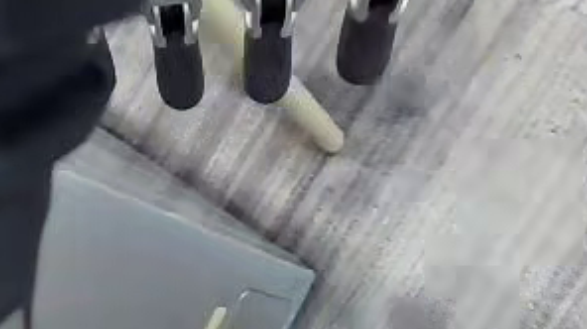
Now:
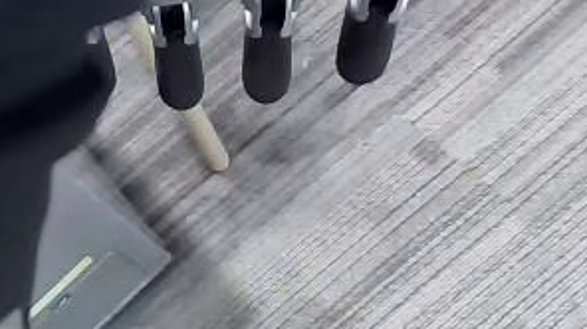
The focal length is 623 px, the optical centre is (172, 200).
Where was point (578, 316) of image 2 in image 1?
out of view
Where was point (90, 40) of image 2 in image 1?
on the gripper
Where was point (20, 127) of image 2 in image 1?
on the gripper
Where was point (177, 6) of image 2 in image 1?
on the gripper
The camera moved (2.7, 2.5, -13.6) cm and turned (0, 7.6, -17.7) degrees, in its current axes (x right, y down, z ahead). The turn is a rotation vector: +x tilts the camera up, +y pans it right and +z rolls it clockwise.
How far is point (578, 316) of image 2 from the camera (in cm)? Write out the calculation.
Match in image 1: out of view, so can't triangulate
Depth ≈ 59.5 cm
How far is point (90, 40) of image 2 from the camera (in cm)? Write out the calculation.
Match in image 1: it moves with the camera, so can't triangulate
Depth ≈ 6.7 cm
